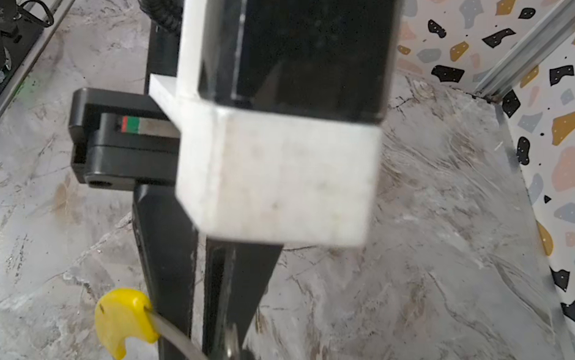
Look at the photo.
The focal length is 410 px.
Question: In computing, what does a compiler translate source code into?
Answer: Usually machine code or another lower-level code.

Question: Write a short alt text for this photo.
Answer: A blurry white and black object hangs over dark gripper parts above a grey marbled surface.

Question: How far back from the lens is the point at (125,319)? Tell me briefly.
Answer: 14 cm.

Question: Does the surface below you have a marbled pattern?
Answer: Yes, it does.

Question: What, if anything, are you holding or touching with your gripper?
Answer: Unclear; no held object is plainly visible.

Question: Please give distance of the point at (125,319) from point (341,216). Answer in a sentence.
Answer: The distance is about 10 cm.

